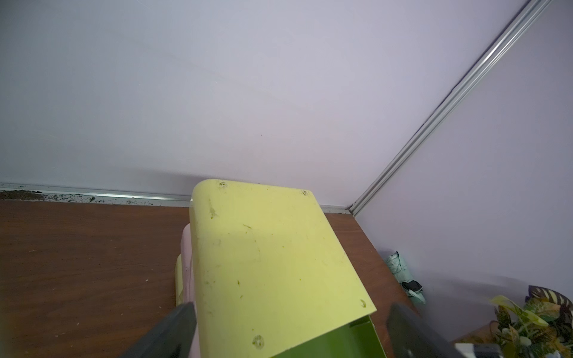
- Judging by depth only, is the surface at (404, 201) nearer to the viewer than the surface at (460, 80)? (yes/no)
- No.
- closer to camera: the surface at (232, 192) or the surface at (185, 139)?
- The surface at (232, 192).
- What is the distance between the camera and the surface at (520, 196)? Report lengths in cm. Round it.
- Around 50 cm.
